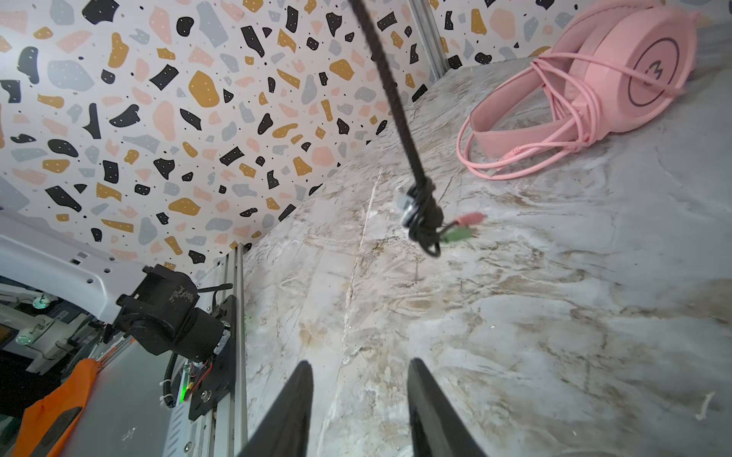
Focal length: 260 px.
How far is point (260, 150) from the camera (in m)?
0.65
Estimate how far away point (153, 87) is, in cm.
53.1
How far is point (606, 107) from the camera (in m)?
0.24
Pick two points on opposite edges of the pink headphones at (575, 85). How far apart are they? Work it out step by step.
Physical size: about 12.1 cm
Edges: (545, 52), (617, 132)
Apparent size = sqrt((617 - 545)^2 + (132 - 52)^2) = 108 px
